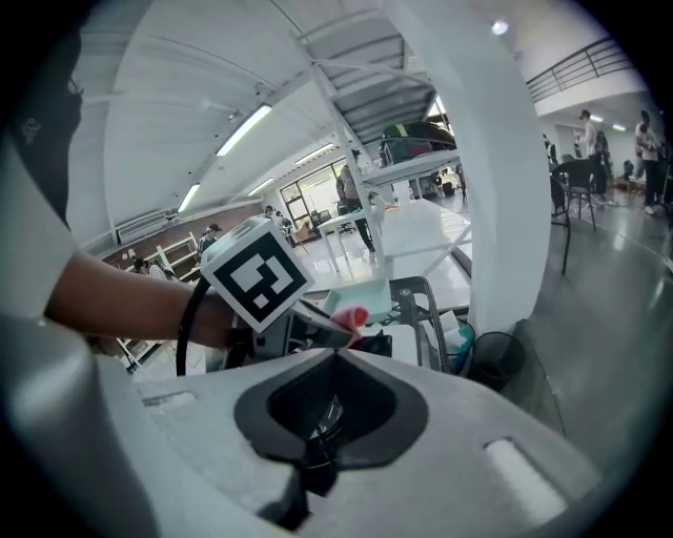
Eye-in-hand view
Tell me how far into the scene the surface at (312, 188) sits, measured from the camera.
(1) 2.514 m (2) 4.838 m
2
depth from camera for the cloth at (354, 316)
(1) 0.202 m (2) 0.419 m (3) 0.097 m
1
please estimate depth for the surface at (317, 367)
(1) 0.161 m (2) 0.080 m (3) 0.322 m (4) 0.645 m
2
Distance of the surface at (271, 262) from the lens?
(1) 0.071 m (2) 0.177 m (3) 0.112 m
3
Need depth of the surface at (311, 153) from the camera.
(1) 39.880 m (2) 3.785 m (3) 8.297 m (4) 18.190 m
2
